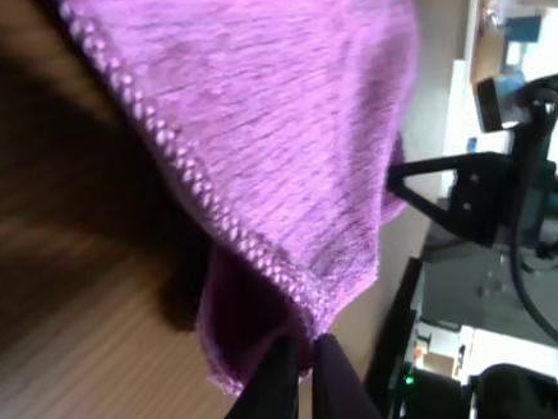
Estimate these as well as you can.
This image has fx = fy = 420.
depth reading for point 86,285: 9.3 cm
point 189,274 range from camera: 12.6 cm
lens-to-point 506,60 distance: 100.7 cm
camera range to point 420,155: 51.4 cm
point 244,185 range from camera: 13.2 cm
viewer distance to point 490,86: 29.4 cm
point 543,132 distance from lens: 27.4 cm
